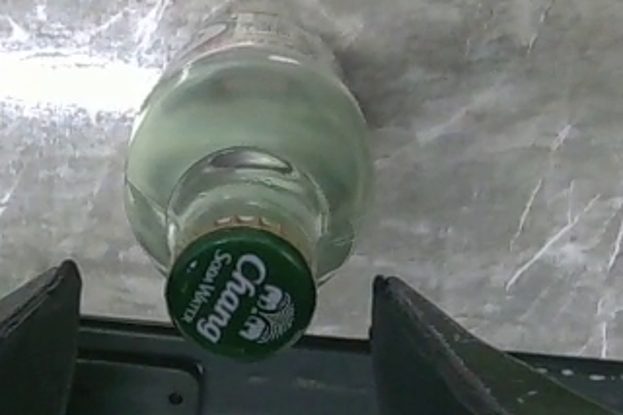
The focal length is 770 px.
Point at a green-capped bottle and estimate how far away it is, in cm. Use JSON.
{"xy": [250, 164], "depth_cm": 15.7}
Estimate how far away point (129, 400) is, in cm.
33.4
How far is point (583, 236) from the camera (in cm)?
31.3
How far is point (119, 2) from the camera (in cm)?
28.3
